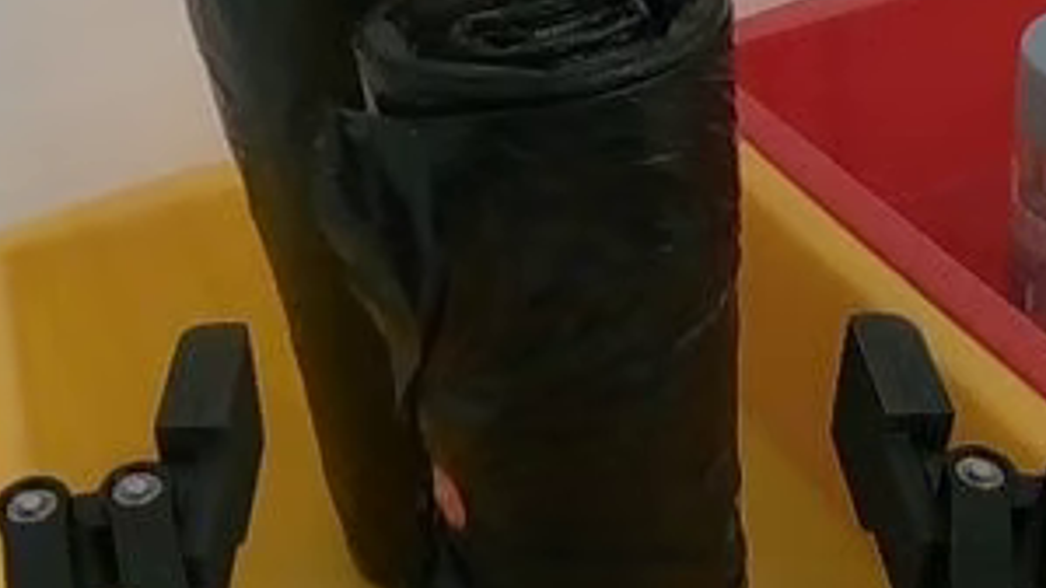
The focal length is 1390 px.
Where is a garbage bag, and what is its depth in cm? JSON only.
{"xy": [536, 180], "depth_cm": 16.3}
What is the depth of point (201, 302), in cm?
34.6
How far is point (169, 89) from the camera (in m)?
0.40
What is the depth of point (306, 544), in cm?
32.2
